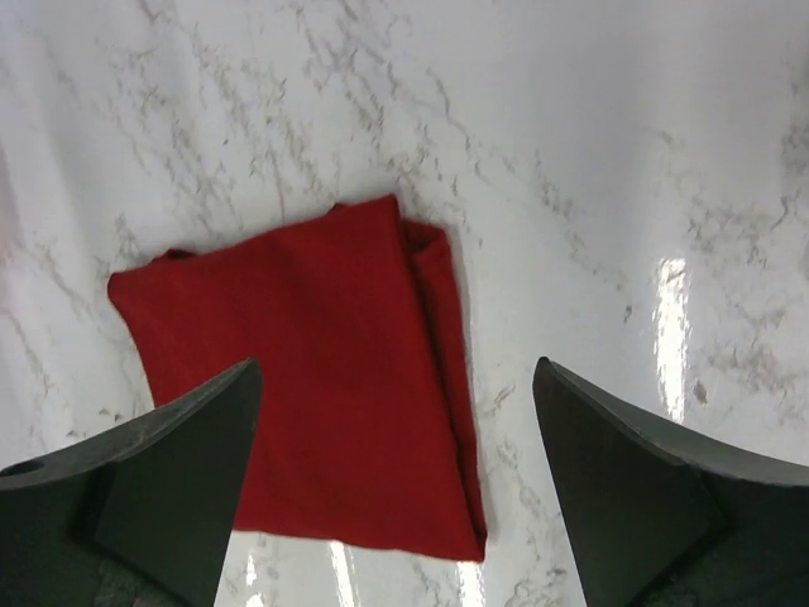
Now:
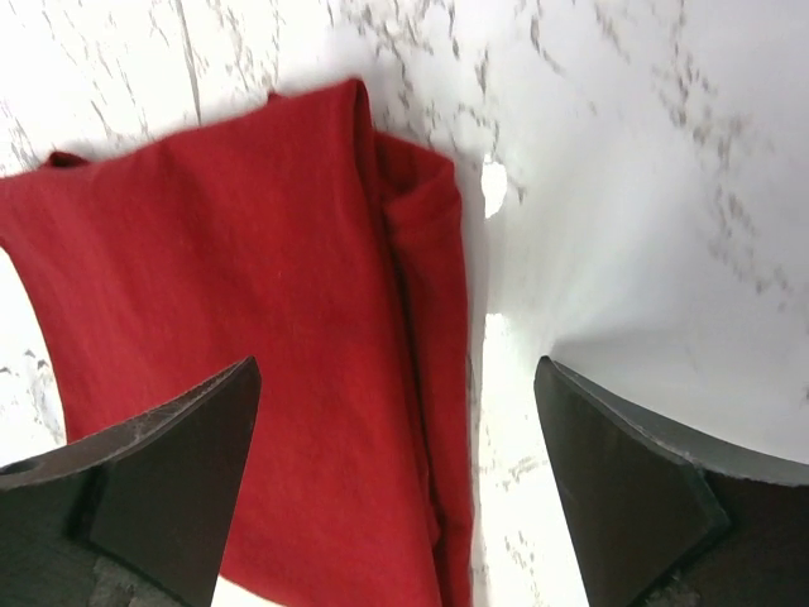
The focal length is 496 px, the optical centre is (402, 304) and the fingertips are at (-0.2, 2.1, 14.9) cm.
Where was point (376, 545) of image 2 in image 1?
[420, 470]
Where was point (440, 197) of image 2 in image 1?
[440, 250]
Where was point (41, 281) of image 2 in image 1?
[152, 339]
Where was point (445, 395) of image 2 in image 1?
[452, 359]
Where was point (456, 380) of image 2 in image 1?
[458, 351]
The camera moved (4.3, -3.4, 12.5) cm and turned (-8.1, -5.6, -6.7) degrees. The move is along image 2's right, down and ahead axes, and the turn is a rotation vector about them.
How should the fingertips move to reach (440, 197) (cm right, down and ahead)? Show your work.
Same point in image 1: (440, 250)
Lens distortion: small
Corrected for the turn = (440, 250) rotated by (8.1, 5.6, 6.7) degrees = (501, 184)
Shift in x = 501 - 440 = 61 px
Pixels from centre = 501 - 402 = 99 px
Depth = (focal length × move right - pixels from centre × move ahead) / shift = (496 × 4.3 - 99 × 12.5) / 61 = (2132.8 - 1237.5) / 61 = 895.3 / 61 = 14.7 cm
Right of the camera = (x - centre x) × depth / focal length = (440 - 402) × 14.7 / 496 = 1.1 cm
Down from the camera = (y - centre y) × depth / focal length = (197 - 304) × 14.7 / 496 = -3.2 cm
Offset = (right, down, depth) - fingertips = (1.1, -3.2, 14.7) - (-0.2, 2.1, 14.9) = (1.3, -5.3, -0.2) cm
Would closing now pinch that exact spot? no
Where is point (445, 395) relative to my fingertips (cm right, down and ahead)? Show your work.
Same point in image 1: (452, 359)
Lens distortion: small
Corrected for the turn = (452, 359) rotated by (8.1, 5.6, 6.7) degrees = (498, 297)
Shift in y = 297 - 395 = -98 px
Pixels from centre = 297 - 304 = -7 px
Depth = (focal length × move down - pixels from centre × move ahead) / shift = (496 × (-3.4) - (-7) × 12.5) / (-98) = (-1686.4 - (-87.5)) / (-98) = -1598.9 / (-98) = 16.3 cm
Right of the camera = (x - centre x) × depth / focal length = (445 - 402) × 16.3 / 496 = 1.4 cm
Down from the camera = (y - centre y) × depth / focal length = (395 - 304) × 16.3 / 496 = 3.0 cm
Offset = (right, down, depth) - fingertips = (1.4, 3.0, 16.3) - (-0.2, 2.1, 14.9) = (1.6, 0.9, 1.4) cm
Would closing now pinch that exact spot? maybe
